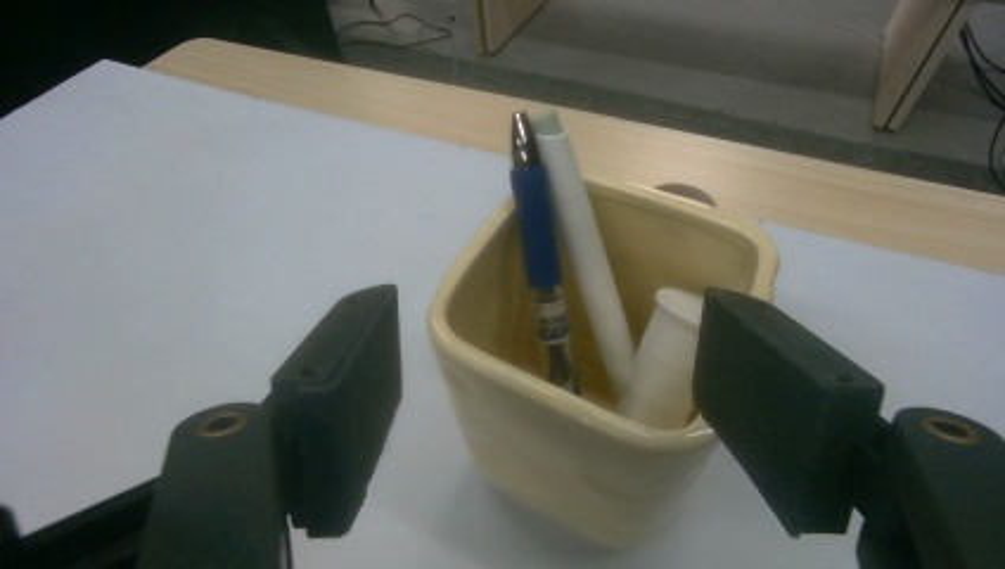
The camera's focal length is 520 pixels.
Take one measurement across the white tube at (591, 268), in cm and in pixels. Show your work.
Actual span ≈ 9.8 cm
Endpoints: (544, 115), (627, 382)
Span in the image = √((627 − 544)² + (382 − 115)²) = 280 px
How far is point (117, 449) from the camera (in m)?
0.245
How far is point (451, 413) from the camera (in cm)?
24.3
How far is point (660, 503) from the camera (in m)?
0.151
